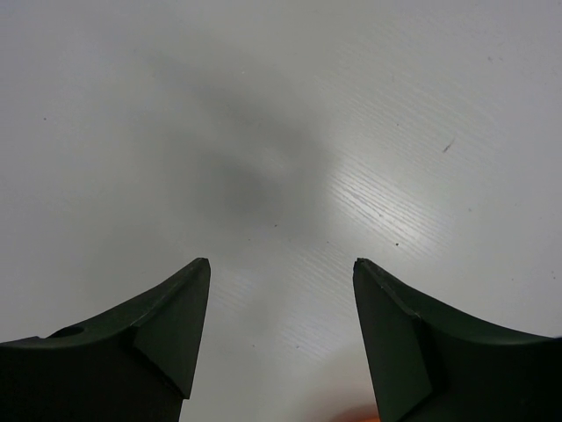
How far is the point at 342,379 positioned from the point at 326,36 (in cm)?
30.3

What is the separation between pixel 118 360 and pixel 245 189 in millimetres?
235

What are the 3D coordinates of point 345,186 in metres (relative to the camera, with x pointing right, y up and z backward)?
(0.049, 0.024, -0.293)

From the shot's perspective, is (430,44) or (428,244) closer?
(430,44)

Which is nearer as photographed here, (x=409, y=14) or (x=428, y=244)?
(x=409, y=14)

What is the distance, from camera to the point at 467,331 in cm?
6.9

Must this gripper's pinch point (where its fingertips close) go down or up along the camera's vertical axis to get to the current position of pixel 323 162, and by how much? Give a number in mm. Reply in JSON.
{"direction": "up", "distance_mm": 66}

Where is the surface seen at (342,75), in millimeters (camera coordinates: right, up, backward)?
(45, 113, -277)

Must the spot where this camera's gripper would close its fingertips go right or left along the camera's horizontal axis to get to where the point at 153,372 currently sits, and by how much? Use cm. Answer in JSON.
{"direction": "left", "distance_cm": 3.0}

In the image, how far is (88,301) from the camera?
0.32m

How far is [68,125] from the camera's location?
0.29 meters

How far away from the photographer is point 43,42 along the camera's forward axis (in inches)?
11.06

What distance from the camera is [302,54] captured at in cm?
27.5

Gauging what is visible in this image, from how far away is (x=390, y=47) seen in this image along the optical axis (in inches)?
10.70

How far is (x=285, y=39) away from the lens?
27.4 cm

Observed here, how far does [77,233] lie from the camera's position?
0.31 metres

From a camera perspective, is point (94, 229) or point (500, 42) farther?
point (94, 229)

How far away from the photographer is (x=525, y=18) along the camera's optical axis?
0.26 metres

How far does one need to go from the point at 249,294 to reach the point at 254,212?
76mm

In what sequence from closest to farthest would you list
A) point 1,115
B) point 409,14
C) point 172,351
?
point 172,351 → point 409,14 → point 1,115

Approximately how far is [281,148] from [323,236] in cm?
8.3

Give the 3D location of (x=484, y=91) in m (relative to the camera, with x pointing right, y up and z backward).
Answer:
(0.158, 0.099, -0.275)

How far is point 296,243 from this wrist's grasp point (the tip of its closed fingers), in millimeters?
155

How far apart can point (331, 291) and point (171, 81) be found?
0.739 feet

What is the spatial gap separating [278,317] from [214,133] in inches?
6.81

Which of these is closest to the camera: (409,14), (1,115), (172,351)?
(172,351)

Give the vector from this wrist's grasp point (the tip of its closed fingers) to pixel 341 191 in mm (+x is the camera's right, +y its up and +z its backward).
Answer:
(48, 42, -145)
